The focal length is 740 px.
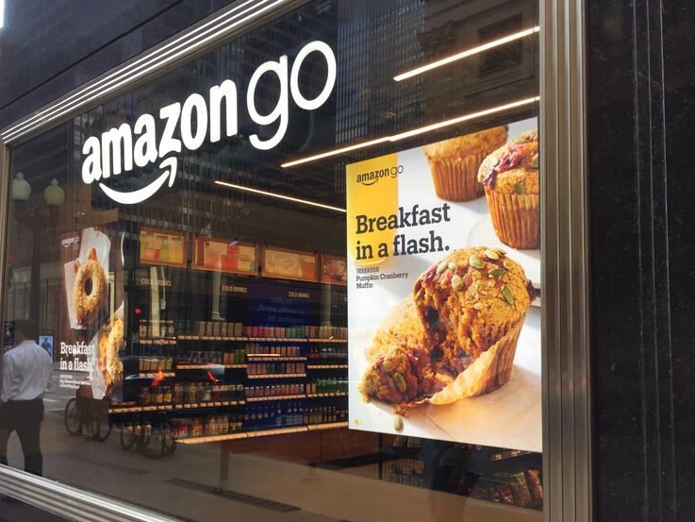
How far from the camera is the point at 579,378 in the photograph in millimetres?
2539

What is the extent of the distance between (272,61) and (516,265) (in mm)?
2174

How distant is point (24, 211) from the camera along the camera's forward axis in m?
6.79

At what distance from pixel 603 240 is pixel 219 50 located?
304 centimetres

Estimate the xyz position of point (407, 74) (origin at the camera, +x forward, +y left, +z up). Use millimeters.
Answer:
(3600, -294, 908)

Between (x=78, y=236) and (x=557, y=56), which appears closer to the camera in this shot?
(x=557, y=56)

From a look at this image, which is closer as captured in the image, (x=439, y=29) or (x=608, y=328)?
(x=608, y=328)

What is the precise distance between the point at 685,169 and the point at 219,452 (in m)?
3.36

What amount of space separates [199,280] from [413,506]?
2.33 m

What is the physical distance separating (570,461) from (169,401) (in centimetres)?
327

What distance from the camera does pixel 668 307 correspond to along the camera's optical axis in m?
2.35

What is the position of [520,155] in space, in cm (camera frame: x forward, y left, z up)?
(297, -69, 42)

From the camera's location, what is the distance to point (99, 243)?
19.3 ft

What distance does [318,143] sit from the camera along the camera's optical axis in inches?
160

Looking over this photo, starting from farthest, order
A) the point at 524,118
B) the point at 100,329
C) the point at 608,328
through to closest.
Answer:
the point at 100,329 > the point at 524,118 > the point at 608,328

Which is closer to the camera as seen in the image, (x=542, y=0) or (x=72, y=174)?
(x=542, y=0)

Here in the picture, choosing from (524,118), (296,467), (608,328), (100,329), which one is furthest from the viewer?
(100,329)

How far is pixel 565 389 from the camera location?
2592 mm

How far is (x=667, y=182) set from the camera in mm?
2386

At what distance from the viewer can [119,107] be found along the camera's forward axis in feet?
18.4

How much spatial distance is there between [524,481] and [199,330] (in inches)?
109

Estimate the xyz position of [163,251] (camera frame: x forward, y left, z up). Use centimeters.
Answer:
(519, 128, 7)

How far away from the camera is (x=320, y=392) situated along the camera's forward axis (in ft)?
13.5
